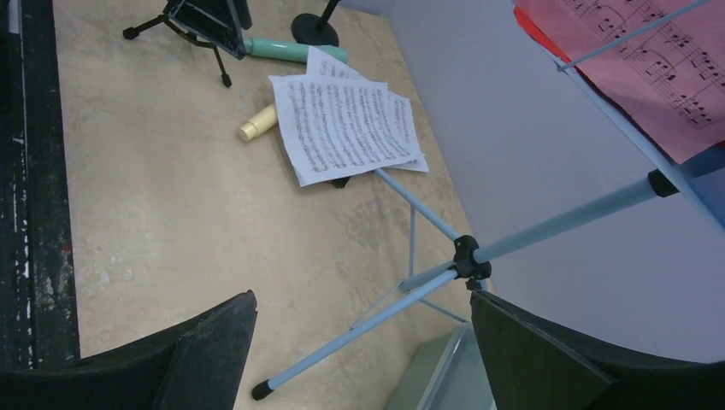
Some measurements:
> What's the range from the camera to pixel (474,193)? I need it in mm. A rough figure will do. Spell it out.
Eight hundred twenty-six millimetres
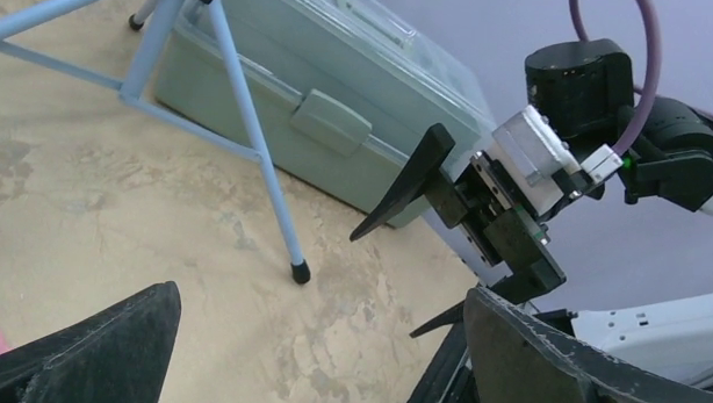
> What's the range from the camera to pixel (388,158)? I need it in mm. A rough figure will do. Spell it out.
Six hundred fifty-four millimetres
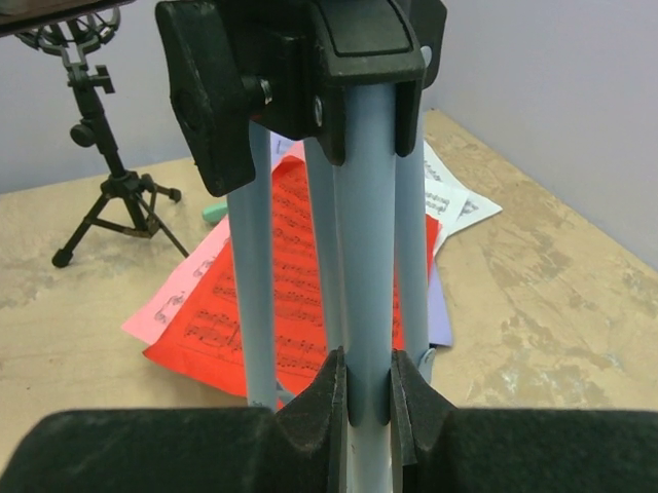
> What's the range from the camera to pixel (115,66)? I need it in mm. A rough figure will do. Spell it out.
Six hundred thirty-three millimetres
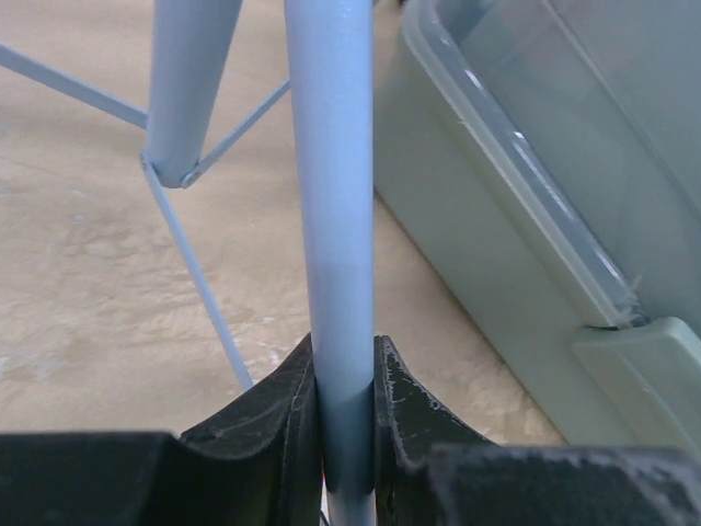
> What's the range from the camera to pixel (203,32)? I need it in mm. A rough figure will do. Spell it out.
One hundred eighteen millimetres
